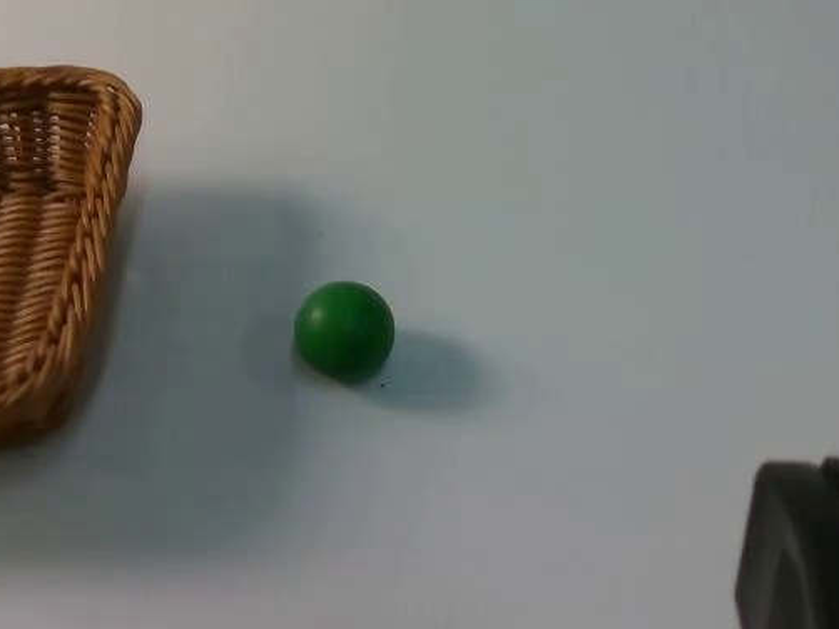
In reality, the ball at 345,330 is 4 cm wide.
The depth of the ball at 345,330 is 43 cm.
